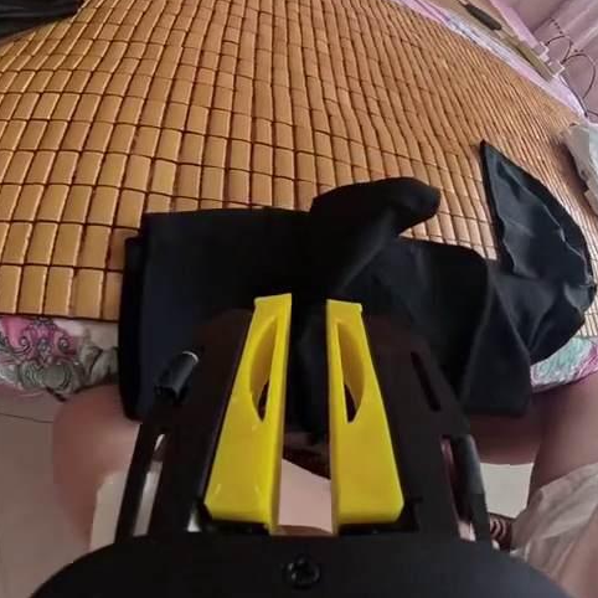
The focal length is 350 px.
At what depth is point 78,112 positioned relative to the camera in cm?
31.5

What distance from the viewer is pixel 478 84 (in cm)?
68.2

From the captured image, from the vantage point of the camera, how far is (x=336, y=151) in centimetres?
41.8

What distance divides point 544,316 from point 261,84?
1.702ft

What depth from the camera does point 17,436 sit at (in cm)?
61.9

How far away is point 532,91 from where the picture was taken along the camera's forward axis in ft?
2.781

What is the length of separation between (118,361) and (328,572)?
0.847 feet

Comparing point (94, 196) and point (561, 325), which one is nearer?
point (94, 196)

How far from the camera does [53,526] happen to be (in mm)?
584

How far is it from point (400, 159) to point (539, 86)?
0.998 metres

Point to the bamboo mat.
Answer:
(212, 99)

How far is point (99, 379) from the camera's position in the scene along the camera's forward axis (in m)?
0.273

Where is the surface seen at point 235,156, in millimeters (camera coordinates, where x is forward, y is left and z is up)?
(364, 72, 157)

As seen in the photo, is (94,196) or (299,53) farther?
(299,53)

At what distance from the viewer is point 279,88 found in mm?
429

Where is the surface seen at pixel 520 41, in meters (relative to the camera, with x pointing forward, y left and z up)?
(1.009, -0.895, 1.058)

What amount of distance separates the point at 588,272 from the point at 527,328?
35.0 centimetres

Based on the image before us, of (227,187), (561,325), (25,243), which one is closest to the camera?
(25,243)
